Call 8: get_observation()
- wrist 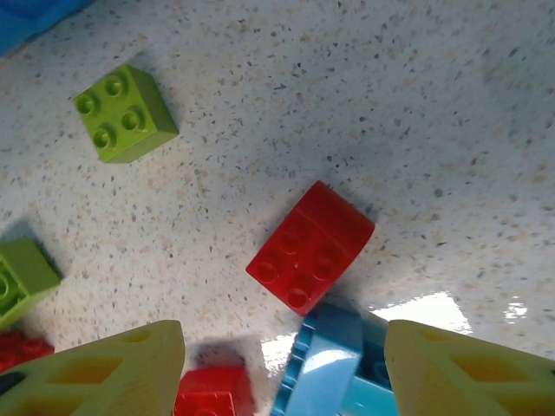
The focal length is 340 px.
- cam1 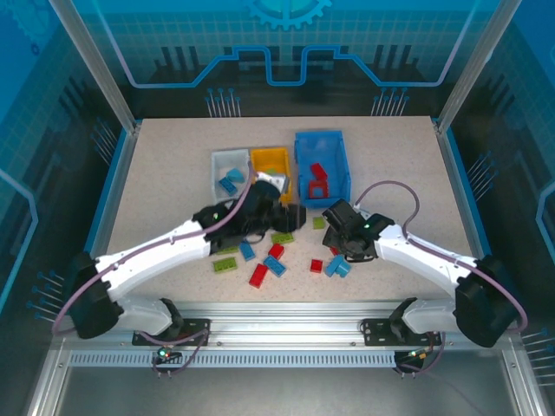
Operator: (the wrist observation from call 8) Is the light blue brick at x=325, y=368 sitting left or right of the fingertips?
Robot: right
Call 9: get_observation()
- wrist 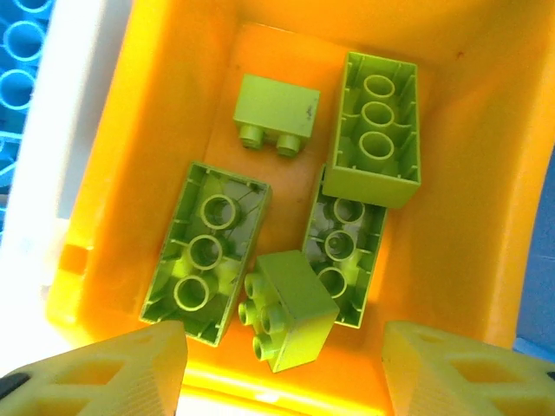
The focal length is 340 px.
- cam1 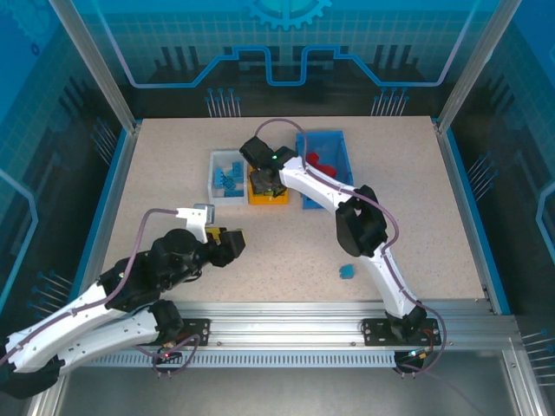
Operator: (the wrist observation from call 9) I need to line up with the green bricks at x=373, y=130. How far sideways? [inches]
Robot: right: 1.4 in
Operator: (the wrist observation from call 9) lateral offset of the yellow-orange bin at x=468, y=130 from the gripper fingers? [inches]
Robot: right: 2.7 in
